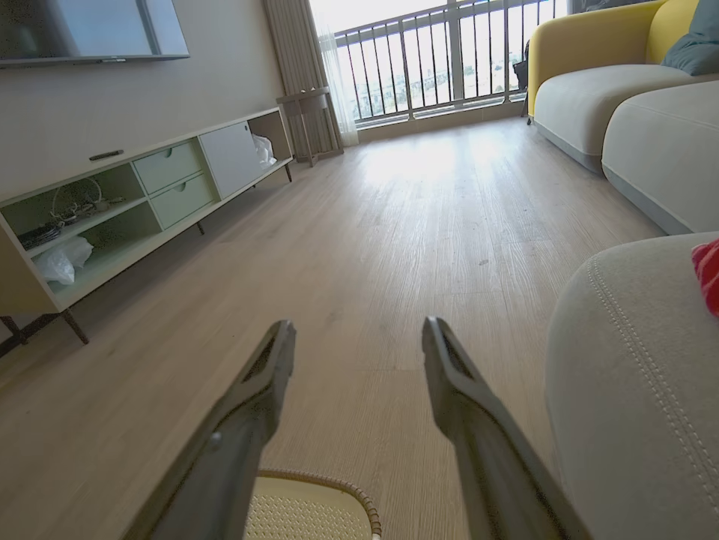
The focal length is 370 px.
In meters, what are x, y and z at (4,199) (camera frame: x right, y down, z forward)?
(-0.971, -0.194, 0.967)

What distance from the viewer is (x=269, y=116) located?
248.9 cm

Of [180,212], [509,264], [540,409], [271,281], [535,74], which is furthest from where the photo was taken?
[535,74]

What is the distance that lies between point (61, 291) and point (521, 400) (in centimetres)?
133.5

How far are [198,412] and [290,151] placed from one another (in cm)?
214.0

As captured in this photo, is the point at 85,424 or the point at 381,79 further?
the point at 381,79

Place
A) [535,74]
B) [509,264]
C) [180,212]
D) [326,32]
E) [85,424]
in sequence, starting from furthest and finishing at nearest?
[326,32], [535,74], [180,212], [509,264], [85,424]

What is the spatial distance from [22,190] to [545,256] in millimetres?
1537

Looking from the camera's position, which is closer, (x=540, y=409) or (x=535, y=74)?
(x=540, y=409)

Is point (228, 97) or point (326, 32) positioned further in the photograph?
point (326, 32)

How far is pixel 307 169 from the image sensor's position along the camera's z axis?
294.5 centimetres

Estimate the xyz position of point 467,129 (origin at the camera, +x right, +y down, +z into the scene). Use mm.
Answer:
(879, -1140, 3013)

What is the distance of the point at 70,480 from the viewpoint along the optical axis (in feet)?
2.37

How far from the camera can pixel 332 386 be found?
80.7 centimetres

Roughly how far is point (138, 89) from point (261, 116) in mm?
767

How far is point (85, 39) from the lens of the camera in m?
1.50

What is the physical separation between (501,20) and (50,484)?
3835 millimetres

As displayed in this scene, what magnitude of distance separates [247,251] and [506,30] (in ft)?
9.56

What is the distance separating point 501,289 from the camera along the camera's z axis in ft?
3.26

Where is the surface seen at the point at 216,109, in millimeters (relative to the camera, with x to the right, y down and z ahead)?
(-935, -1052, 2395)

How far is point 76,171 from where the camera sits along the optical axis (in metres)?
1.21

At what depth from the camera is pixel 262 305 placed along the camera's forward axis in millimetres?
1189

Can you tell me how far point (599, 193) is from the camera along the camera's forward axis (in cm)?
139.7
